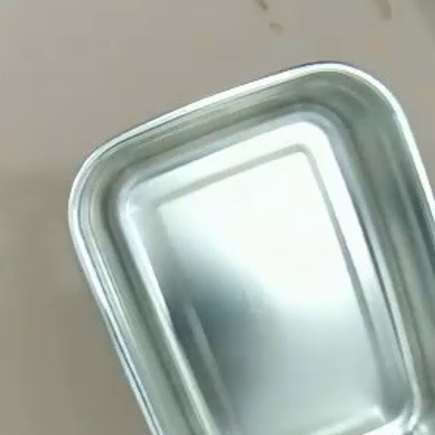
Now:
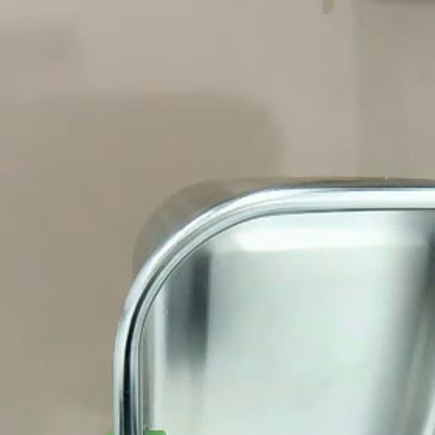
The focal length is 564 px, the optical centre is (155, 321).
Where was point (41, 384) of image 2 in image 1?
out of view
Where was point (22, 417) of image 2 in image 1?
out of view
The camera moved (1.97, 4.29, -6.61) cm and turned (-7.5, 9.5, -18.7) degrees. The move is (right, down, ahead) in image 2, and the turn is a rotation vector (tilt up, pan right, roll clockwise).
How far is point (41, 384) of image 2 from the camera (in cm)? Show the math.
In image 1: out of view, so can't triangulate
Depth ~ 36.3 cm
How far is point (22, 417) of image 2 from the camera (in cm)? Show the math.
In image 1: out of view, so can't triangulate
Depth ~ 37.3 cm
